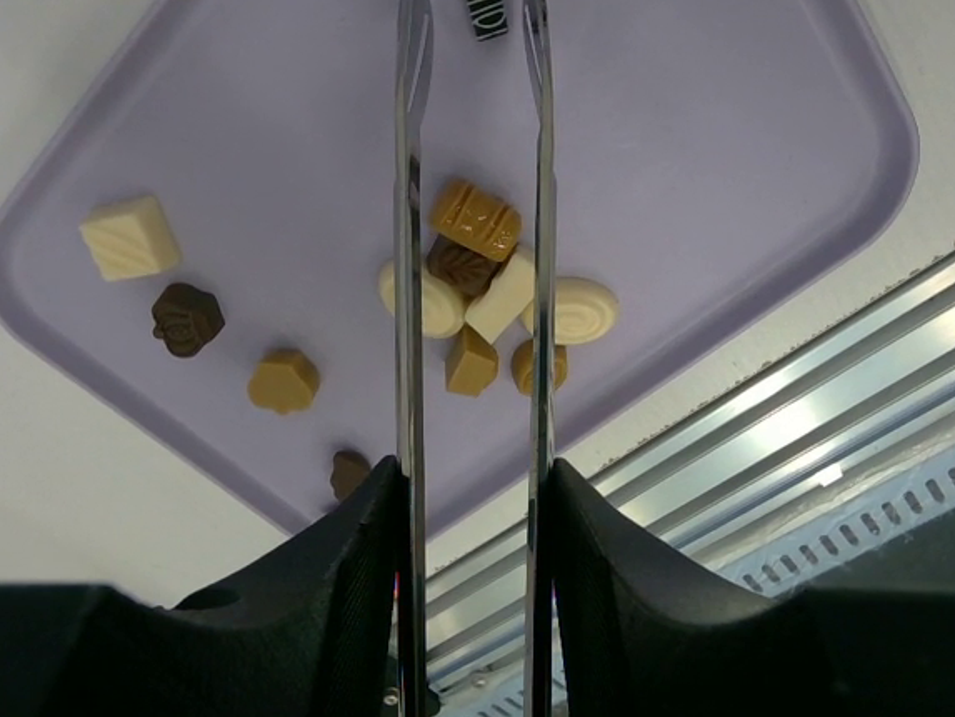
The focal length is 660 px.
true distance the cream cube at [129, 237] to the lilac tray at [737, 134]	22 cm
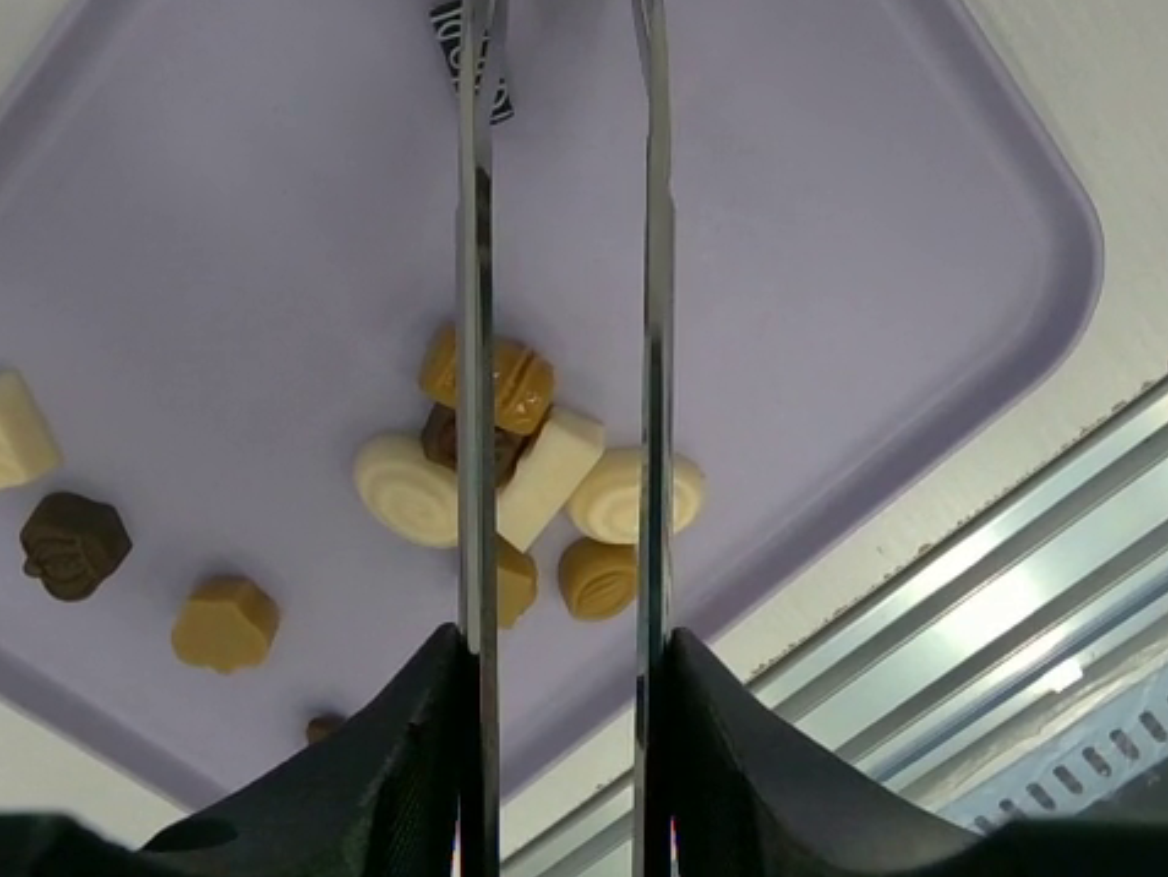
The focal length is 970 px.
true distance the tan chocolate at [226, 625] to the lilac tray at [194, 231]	10 cm
